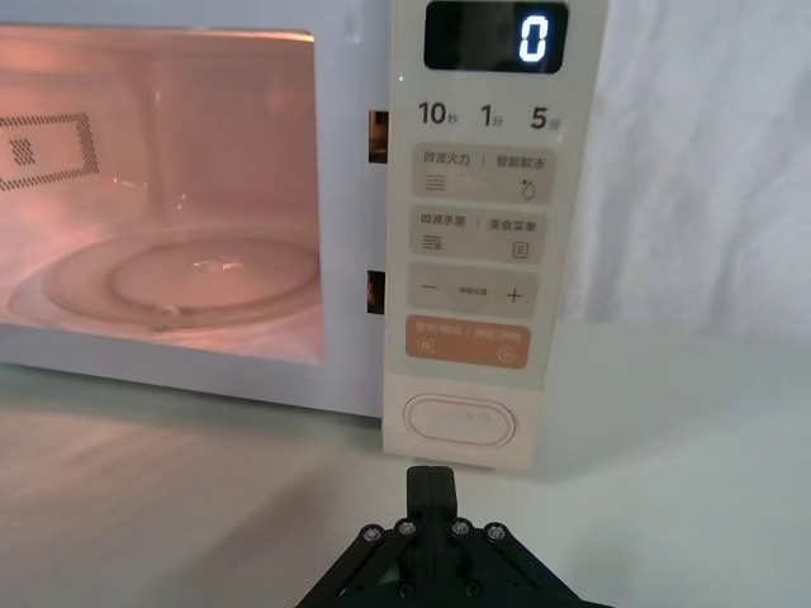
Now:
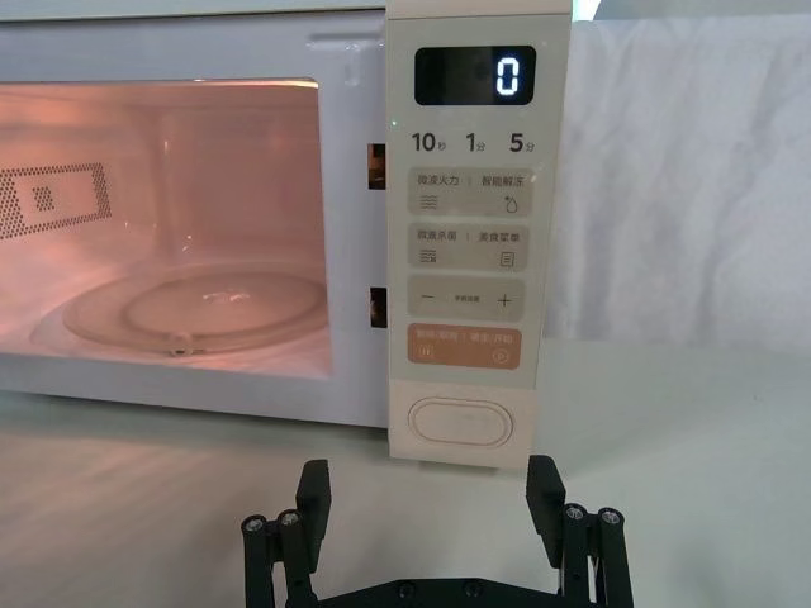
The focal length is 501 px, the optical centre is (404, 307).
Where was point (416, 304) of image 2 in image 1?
[416, 294]
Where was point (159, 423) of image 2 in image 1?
[142, 401]
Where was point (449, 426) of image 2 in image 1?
[447, 423]
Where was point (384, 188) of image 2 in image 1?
[386, 162]
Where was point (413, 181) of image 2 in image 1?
[419, 158]
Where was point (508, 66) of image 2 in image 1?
[535, 27]
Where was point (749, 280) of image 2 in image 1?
[771, 266]
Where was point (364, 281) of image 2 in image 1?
[361, 263]
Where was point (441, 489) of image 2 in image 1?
hidden
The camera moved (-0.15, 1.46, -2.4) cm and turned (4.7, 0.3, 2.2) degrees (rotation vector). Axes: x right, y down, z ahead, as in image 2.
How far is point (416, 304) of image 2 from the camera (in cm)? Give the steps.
Same point in image 1: (416, 294)
Lens distortion: small
Corrected for the turn = (416, 294) rotated by (-4.7, -0.3, -2.2) degrees = (414, 335)
Parallax in y = 335 - 304 = 31 px
Pixels from centre = 335 - 307 = 28 px
Depth = (focal length * move down - pixels from centre * move ahead) / parallax = (501 * 1.46 - 28 * (-2.4)) / 31 = (731.46 - (-67.2)) / 31 = 798.66 / 31 = 25.8 cm
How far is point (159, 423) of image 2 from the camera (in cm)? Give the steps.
Same point in image 1: (142, 401)
Lens distortion: small
Corrected for the turn = (142, 401) rotated by (-4.7, -0.3, -2.2) degrees = (138, 455)
Parallax in y = 455 - 423 = 32 px
Pixels from centre = 455 - 307 = 148 px
Depth = (focal length * move down - pixels from centre * move ahead) / parallax = (501 * 1.46 - 148 * (-2.4)) / 32 = (731.46 - (-355.2)) / 32 = 1086.66 / 32 = 34.0 cm
